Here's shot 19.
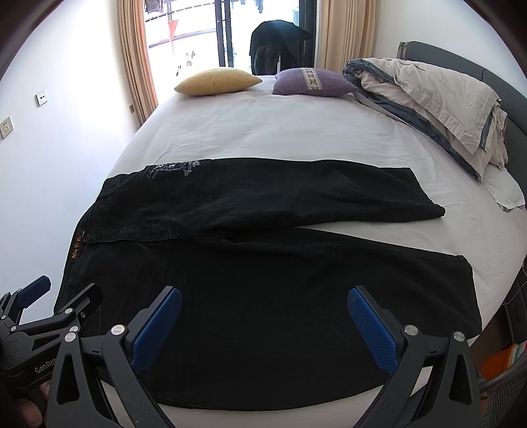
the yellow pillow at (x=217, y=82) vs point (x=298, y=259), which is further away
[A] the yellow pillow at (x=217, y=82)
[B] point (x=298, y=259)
A
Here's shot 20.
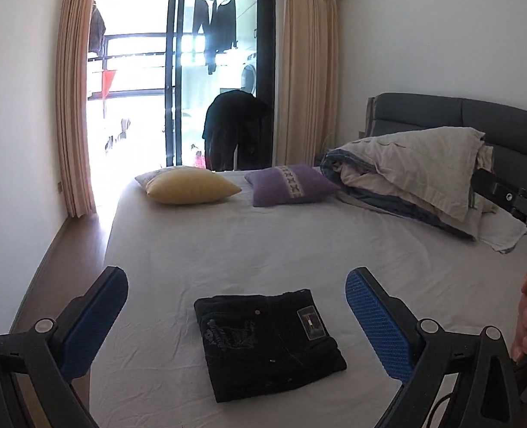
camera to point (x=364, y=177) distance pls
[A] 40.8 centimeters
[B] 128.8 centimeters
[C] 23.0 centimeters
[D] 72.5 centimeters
B
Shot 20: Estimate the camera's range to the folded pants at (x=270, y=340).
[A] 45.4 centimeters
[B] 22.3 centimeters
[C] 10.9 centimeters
A
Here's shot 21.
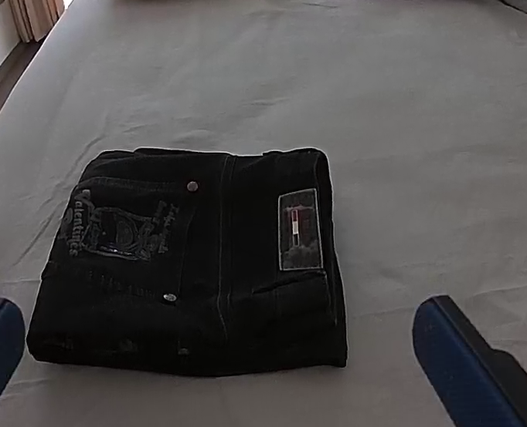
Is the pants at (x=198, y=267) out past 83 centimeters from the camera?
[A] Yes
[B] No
B
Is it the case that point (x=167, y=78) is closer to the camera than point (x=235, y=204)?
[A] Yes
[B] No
B
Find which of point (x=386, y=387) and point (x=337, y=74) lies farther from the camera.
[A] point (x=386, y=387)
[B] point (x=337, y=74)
B
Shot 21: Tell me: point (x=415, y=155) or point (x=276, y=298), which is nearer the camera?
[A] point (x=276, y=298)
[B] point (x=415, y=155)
A
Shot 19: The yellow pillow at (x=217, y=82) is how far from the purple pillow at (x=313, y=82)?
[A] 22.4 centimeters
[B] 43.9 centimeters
B
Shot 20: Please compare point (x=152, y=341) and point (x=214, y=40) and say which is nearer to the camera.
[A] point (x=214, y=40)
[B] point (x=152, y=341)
B
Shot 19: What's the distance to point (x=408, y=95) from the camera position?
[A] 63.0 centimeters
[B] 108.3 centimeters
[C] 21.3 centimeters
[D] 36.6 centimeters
A
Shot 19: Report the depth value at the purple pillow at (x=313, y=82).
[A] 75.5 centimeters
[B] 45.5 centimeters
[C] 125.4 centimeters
A
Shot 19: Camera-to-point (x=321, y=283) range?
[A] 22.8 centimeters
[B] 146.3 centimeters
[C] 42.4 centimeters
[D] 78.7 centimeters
A
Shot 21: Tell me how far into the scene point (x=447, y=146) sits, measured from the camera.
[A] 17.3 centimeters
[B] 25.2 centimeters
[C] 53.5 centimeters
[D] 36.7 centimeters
C
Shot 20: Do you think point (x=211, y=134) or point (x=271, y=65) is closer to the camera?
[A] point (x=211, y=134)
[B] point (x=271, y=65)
A
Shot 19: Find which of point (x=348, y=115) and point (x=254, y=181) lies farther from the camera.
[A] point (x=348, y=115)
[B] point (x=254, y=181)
A
